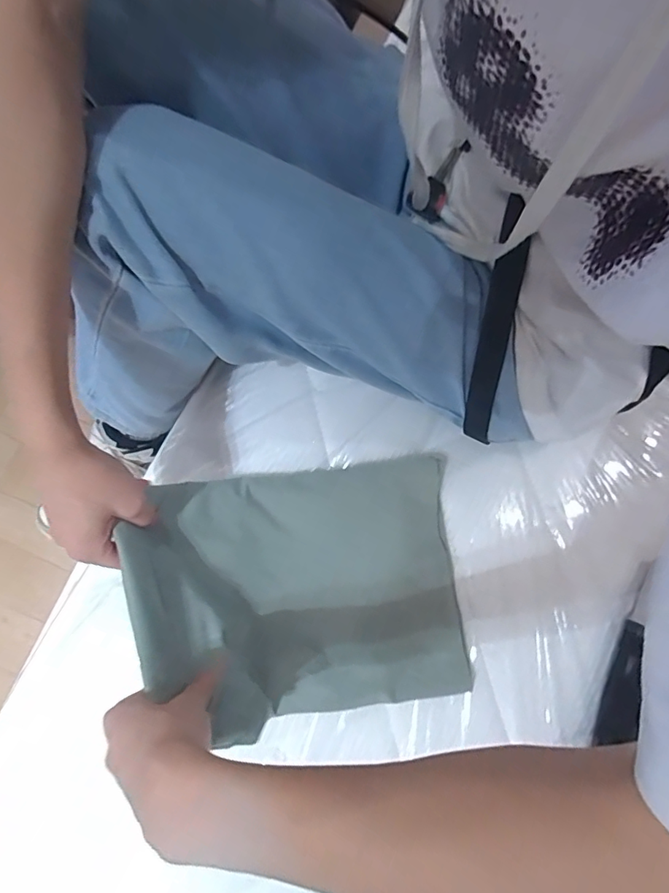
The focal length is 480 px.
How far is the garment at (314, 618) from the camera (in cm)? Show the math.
Opposite edges: (129, 622), (454, 577)
Actual size ≈ 28.3 cm
Apparent size = √((454 - 129)² + (622 - 577)²) = 328 px
Depth = focal length × actual size / apparent size = 480 × 28.3 / 328 = 41.4 cm
